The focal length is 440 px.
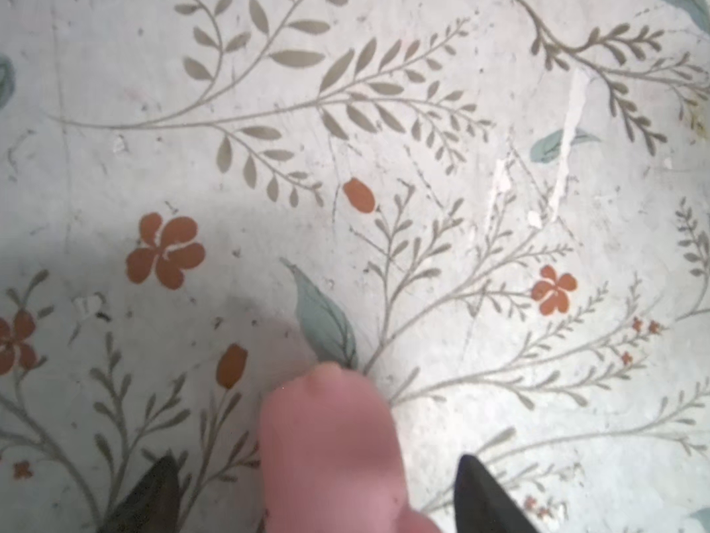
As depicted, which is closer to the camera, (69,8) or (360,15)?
(69,8)

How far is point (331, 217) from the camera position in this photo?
11.0 centimetres

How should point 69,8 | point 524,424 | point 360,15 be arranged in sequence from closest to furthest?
point 69,8 < point 360,15 < point 524,424

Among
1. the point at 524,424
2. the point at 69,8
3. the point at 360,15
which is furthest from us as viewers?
the point at 524,424

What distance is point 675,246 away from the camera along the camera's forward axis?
0.480 feet

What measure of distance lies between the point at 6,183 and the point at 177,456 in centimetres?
6.7

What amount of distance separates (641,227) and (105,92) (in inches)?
5.94

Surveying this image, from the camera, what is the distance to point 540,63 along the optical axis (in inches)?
5.00

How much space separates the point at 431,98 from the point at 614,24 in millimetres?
65

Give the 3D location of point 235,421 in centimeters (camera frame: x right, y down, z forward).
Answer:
(-2.8, 3.4, 10.5)

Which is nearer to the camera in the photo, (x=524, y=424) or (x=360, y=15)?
(x=360, y=15)

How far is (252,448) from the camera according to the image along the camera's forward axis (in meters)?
0.107

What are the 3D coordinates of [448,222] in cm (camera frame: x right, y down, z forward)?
(2.4, -1.1, 12.1)

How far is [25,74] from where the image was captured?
0.086 meters

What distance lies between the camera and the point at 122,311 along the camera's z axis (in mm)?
95

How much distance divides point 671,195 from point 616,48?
0.149 ft

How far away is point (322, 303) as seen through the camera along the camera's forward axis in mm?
110

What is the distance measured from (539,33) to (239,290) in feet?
0.347

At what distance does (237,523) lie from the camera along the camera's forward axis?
0.351 ft

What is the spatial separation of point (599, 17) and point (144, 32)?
127mm

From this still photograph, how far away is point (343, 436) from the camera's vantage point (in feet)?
0.291

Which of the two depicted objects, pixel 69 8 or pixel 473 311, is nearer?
pixel 69 8

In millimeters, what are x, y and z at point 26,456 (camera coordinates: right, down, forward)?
(-70, 37, 91)
